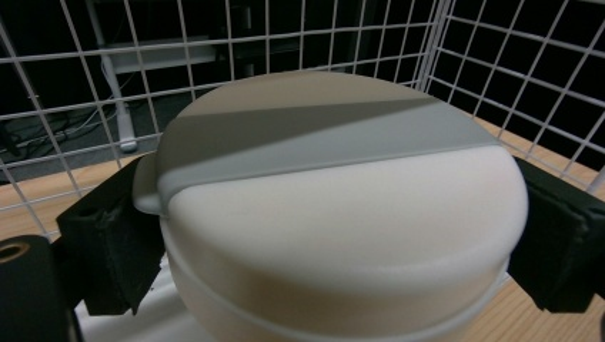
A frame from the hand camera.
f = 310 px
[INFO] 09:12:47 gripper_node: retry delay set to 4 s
depth from camera for the surface at x=246, y=230
Use millimetres. Roughly is fine. 53
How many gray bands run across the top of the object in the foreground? There is one gray band across the top.
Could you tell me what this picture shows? A round white container with a gray strip across its lid is between black gripper jaws, with a white wire grid and a wooden surface behind it.
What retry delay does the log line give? 4 s
Where along the depth axis is the spot at x=336, y=214, counting from the camera (millimetres)? Roughly is fine. 56
How much distance lies between the surface at x=10, y=109 and the spot at x=336, y=214, point to point (millimetres)? Roughly is fine. 2212
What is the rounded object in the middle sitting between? It is between the two black jaws of the gripper.
